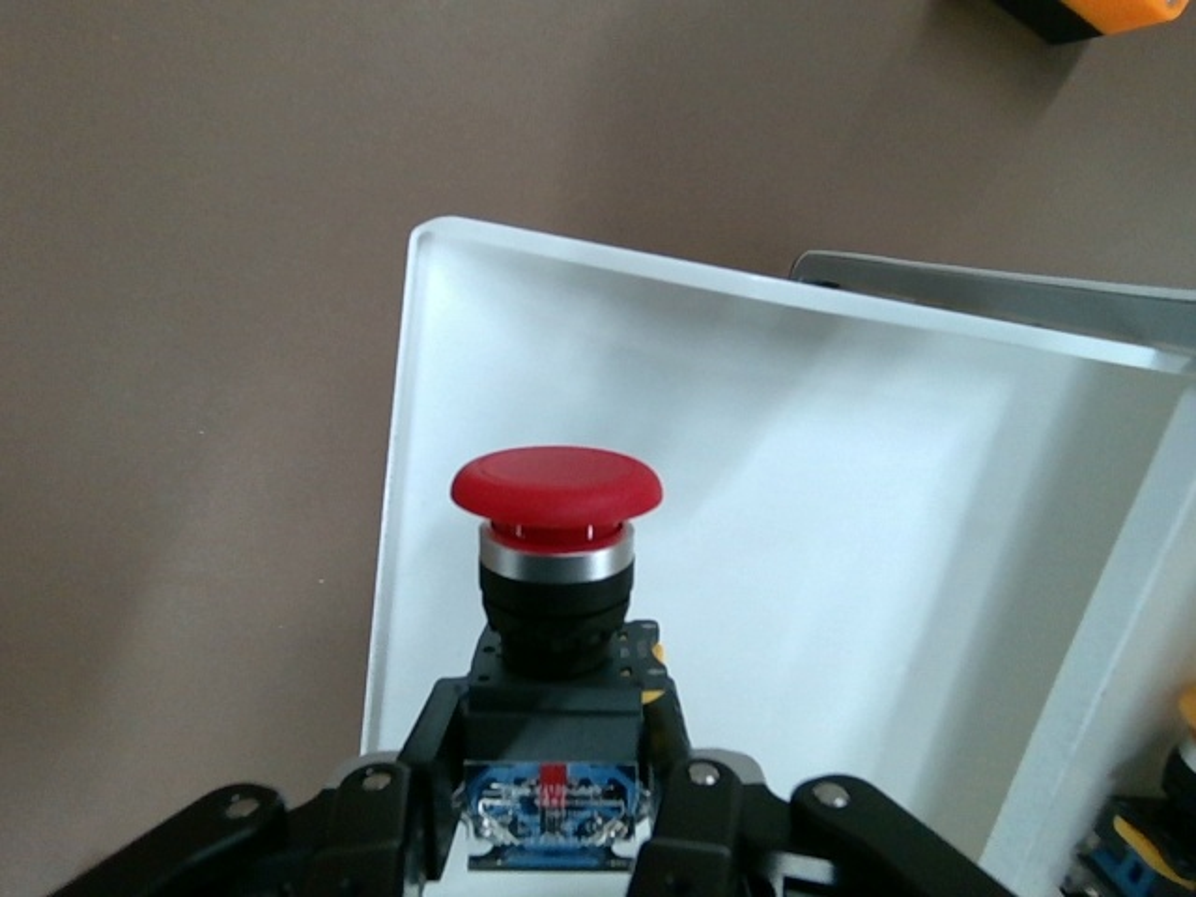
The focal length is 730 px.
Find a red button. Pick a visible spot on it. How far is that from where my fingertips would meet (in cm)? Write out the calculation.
Where the fingertips would meet: at (554, 714), depth ≈ 16.4 cm
Red button: at (554, 499), depth ≈ 12.8 cm
Forward = object depth - fingertip depth = 12.8 - 16.4 = -3.6 cm
Right of the fingertips ≈ 0.2 cm
Down from the fingertips ≈ -5.1 cm
Distance = sqrt(forward^2 + right^2 + down^2) = sqrt((-3.6)^2 + 0.2^2 + (-5.1)^2) = 6.2 cm
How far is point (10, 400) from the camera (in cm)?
32.9
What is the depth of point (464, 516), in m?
0.22
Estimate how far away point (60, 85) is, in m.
0.29
